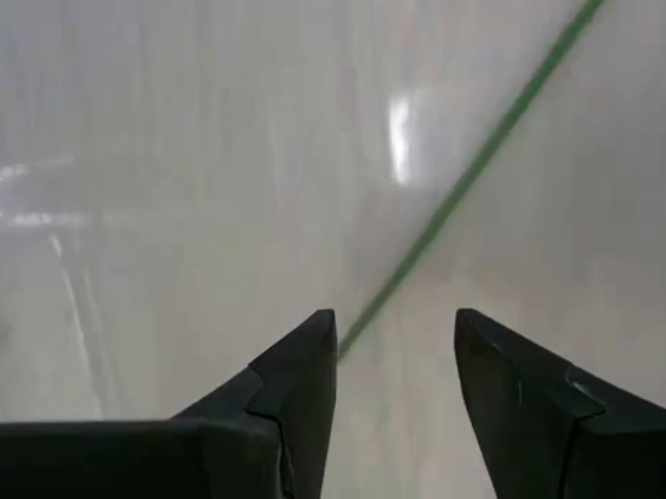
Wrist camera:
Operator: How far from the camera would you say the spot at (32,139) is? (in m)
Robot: about 0.224 m
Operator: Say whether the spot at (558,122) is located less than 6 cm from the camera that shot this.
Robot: nope
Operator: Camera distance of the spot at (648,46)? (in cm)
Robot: about 12.6 cm
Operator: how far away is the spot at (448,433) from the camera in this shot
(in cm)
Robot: about 17.2 cm
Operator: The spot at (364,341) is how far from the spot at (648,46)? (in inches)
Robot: about 5.3 in
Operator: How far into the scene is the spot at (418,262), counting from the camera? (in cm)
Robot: about 16.5 cm
